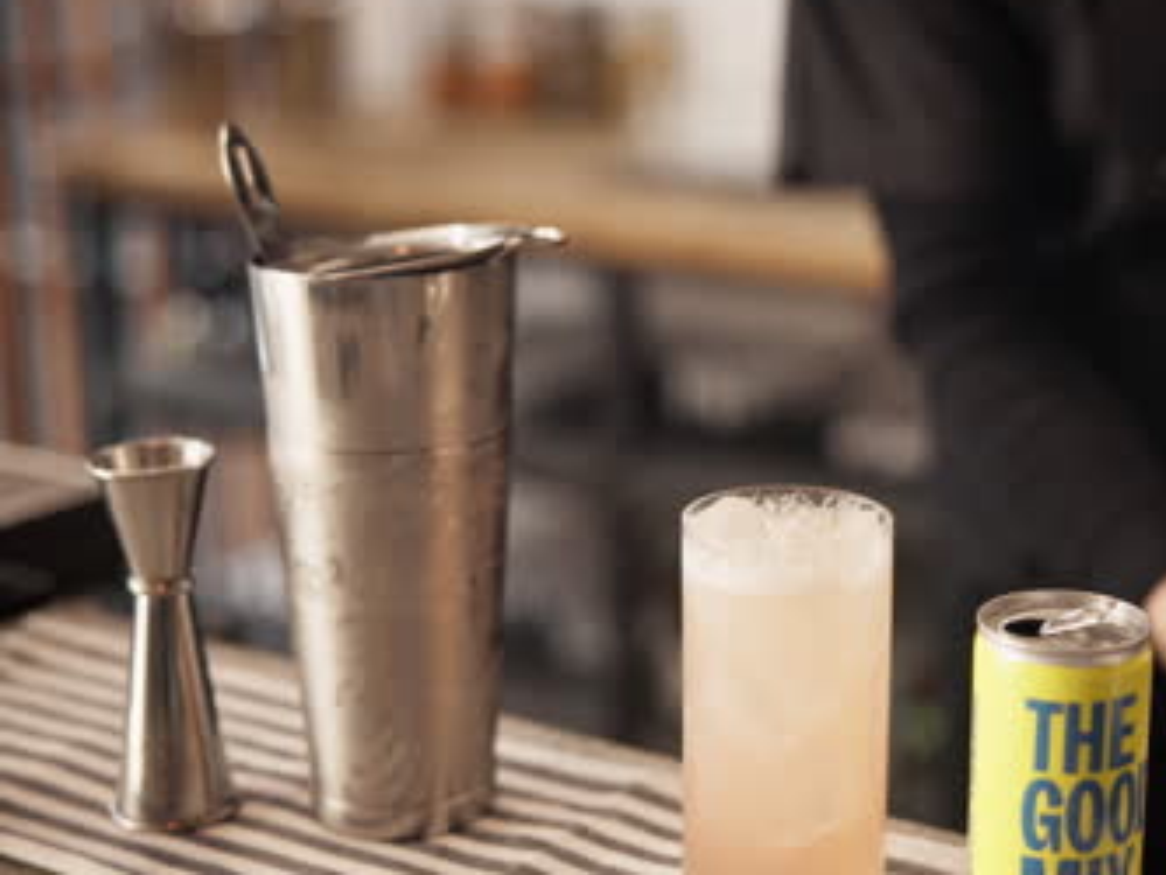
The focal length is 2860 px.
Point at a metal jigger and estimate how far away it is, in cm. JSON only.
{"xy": [162, 638], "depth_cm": 88.1}
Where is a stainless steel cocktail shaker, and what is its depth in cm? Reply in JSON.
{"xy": [393, 498], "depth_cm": 85.0}
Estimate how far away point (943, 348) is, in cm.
105.4
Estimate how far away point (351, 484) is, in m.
0.850
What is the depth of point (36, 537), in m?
1.031
